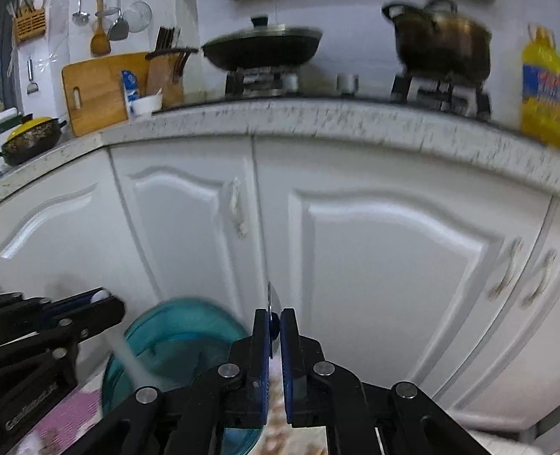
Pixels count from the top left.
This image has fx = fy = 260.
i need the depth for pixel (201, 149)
42.8 cm

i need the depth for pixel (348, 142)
31.3 cm

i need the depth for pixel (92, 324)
11.2 cm

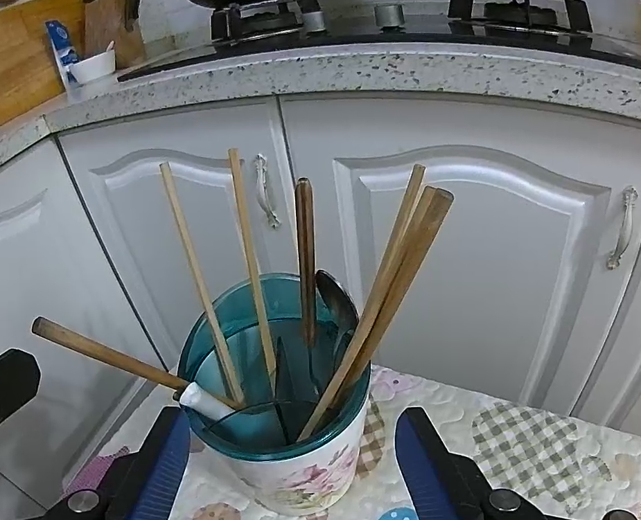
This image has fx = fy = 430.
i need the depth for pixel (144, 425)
36.6 cm

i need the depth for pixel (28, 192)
60.5 cm

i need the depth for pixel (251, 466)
21.2 cm

